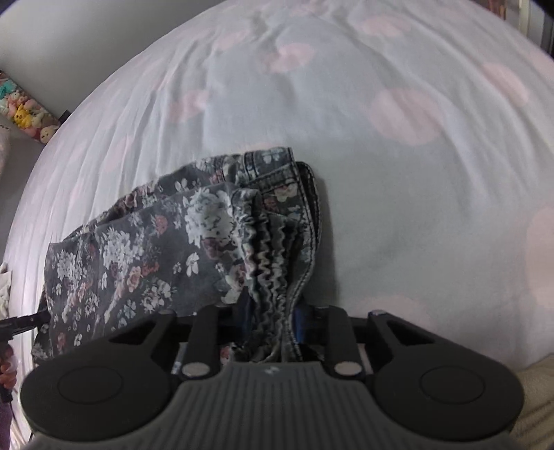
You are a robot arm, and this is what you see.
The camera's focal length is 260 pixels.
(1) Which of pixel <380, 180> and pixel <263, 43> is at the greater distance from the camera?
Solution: Looks like pixel <263, 43>.
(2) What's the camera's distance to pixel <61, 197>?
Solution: The depth is 417 mm.
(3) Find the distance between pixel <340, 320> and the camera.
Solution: Around 81 mm.
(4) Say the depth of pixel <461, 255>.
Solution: Close to 136 mm.
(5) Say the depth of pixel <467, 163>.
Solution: Maybe 153 mm.
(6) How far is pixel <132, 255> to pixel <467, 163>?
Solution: Somewhere around 302 mm.
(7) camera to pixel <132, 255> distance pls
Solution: Looks like 221 mm.
